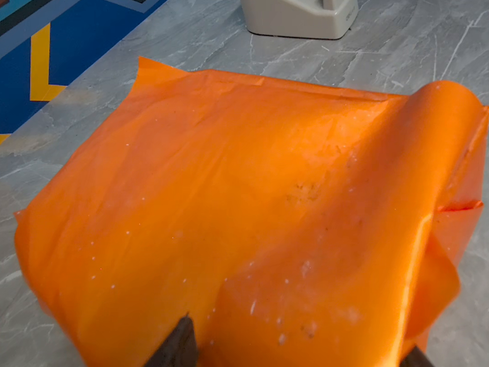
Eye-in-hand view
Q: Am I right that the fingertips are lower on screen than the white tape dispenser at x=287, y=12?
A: Yes.
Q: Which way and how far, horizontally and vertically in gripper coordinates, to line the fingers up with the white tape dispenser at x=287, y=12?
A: The alignment correction needed for the white tape dispenser at x=287, y=12 in the gripper's frame is 0.3 centimeters to the left and 7.5 centimeters up.
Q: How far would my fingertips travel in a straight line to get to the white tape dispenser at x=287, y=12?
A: From the end effector fingertips to the white tape dispenser at x=287, y=12 it is 28.0 centimeters.
